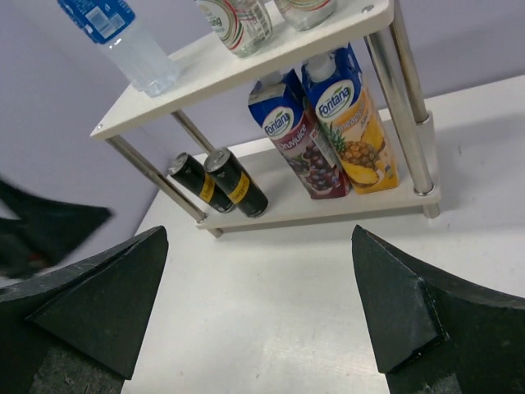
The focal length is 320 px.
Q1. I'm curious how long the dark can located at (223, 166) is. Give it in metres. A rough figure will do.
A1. 0.15 metres

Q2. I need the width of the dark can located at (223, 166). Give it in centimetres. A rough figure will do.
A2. 5 centimetres

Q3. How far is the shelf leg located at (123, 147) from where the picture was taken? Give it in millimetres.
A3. 573 millimetres

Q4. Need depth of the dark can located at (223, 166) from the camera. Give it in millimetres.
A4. 540 millimetres

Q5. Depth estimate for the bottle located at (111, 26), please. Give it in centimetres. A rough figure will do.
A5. 41 centimetres

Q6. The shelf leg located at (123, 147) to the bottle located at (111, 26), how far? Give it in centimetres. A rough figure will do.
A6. 21 centimetres

